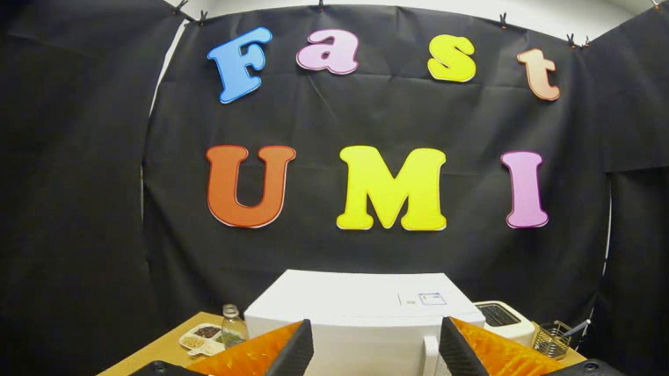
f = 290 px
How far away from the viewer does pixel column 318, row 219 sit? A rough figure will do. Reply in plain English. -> Pixel column 318, row 219 has a depth from the camera of 0.84 m.
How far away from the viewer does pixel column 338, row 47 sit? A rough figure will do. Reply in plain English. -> Pixel column 338, row 47 has a depth from the camera of 0.91 m.
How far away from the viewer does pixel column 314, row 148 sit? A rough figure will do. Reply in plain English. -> Pixel column 314, row 148 has a depth from the camera of 0.87 m.
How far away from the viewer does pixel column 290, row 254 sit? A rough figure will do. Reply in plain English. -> Pixel column 290, row 254 has a depth from the camera of 0.82 m.
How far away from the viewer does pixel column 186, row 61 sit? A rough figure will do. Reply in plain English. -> Pixel column 186, row 61 has a depth from the camera of 0.90 m.
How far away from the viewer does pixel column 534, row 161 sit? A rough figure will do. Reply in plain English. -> Pixel column 534, row 161 has a depth from the camera of 0.76 m.
